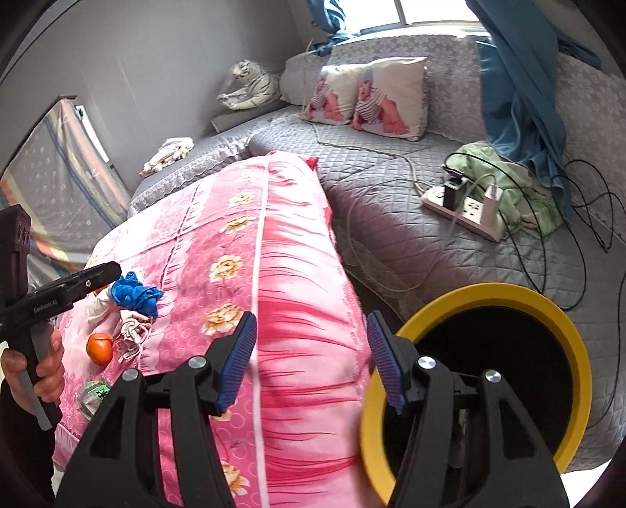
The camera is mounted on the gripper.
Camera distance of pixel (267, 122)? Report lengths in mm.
1542 mm

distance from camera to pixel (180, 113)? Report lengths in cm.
178.1 cm

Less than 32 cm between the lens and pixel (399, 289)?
no

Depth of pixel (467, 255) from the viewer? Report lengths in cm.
36.9 cm

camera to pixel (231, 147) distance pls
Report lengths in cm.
138.0 cm

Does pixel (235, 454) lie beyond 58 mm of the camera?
yes

